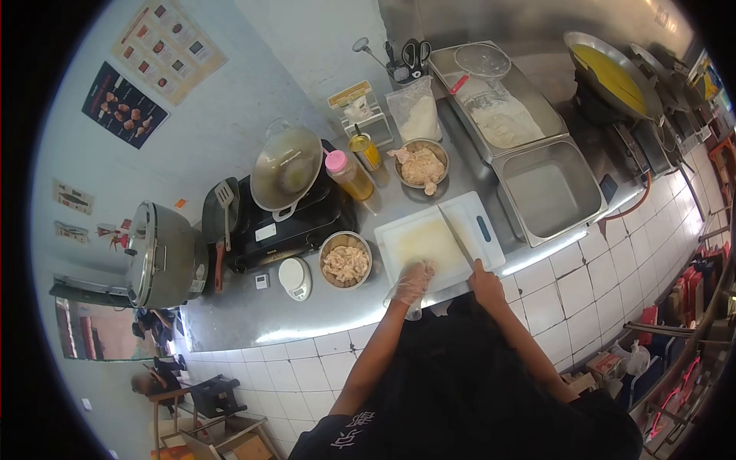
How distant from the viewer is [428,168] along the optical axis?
2.373 feet

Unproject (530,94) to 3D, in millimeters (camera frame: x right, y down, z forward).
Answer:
(568, -543, 710)

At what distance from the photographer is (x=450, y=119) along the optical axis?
2.914ft

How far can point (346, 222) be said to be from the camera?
0.736 meters

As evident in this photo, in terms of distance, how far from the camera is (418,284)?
563mm

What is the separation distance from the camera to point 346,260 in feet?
2.324

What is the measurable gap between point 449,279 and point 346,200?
1.337 ft

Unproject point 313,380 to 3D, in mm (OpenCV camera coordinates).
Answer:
(-607, 1206, 1502)

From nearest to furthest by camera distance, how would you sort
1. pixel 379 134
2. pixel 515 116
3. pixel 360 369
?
pixel 360 369, pixel 515 116, pixel 379 134

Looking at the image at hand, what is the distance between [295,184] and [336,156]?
196 millimetres

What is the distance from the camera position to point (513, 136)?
683 millimetres

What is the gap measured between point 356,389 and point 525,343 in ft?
1.190

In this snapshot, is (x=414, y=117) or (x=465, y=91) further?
(x=465, y=91)

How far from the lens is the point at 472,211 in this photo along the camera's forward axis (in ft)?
2.259

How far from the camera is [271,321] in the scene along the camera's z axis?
76.3cm

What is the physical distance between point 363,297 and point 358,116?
561mm

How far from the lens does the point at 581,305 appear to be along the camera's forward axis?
3.803 ft

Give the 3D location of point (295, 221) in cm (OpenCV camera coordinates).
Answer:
(-31.4, -2.3, 73.4)

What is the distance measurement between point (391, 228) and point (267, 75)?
71.5 centimetres

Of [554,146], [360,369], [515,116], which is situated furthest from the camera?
[515,116]

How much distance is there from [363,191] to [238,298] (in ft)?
2.266

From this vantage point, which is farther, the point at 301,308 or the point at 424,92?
the point at 301,308

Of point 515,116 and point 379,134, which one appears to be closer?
point 515,116
